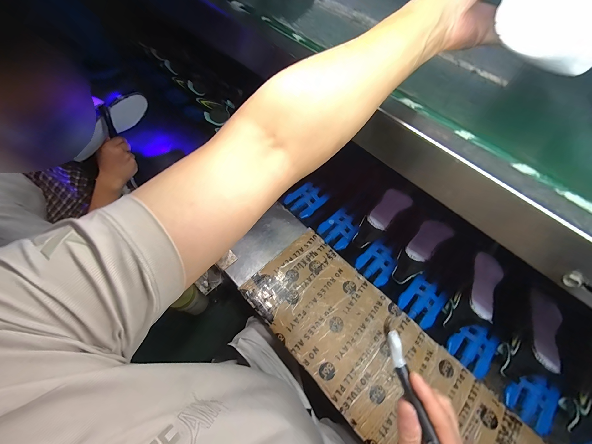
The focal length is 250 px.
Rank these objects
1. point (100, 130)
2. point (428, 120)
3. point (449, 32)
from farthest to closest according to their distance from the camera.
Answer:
point (100, 130) > point (428, 120) > point (449, 32)

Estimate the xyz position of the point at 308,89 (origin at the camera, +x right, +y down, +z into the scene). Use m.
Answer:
(0.011, -0.122, 0.231)

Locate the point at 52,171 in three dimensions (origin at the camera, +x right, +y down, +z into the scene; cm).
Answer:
(-56.3, -11.6, 57.9)

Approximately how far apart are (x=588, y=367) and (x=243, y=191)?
831mm

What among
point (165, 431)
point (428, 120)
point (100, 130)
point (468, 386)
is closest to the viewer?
point (165, 431)

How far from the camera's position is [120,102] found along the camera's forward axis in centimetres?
59.6

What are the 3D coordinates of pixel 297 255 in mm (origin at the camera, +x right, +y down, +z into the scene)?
(3, 84, 638)

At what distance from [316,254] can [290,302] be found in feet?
0.445

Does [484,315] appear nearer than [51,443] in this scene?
No

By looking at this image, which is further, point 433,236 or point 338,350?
point 433,236

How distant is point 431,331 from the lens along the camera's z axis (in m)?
0.610

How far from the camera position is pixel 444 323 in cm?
58.9

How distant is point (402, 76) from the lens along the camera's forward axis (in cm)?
27.4

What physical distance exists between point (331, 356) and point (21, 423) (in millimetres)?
496

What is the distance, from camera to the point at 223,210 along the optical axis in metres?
0.196

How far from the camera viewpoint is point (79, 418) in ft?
0.471

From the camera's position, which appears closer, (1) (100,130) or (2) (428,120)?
(2) (428,120)

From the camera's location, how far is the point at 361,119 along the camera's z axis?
26.4cm

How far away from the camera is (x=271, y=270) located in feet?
2.021

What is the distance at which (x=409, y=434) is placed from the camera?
0.249 metres

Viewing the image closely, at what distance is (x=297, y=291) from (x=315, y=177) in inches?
14.39

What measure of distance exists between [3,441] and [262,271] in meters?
0.499

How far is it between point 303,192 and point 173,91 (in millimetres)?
722
